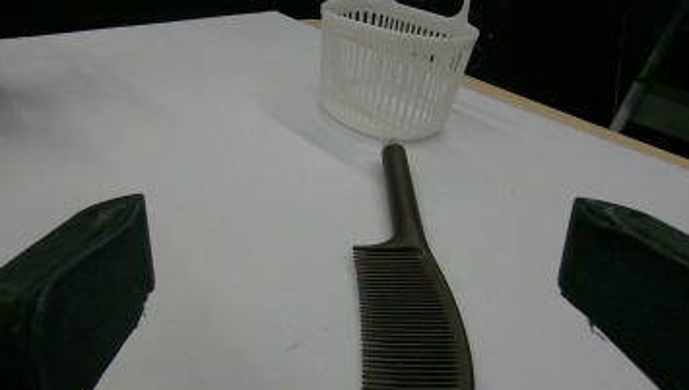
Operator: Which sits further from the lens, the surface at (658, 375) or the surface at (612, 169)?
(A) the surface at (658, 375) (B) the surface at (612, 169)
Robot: (B) the surface at (612, 169)
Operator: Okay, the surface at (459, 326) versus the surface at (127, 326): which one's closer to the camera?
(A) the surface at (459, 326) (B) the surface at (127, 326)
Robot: (B) the surface at (127, 326)
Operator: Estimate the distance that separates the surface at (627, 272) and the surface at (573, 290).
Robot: 1.3 cm
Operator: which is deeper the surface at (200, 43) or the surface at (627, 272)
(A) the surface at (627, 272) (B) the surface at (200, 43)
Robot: (B) the surface at (200, 43)
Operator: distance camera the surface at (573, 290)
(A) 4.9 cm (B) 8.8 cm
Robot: (B) 8.8 cm
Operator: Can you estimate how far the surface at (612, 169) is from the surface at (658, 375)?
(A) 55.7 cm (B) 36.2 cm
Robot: (B) 36.2 cm
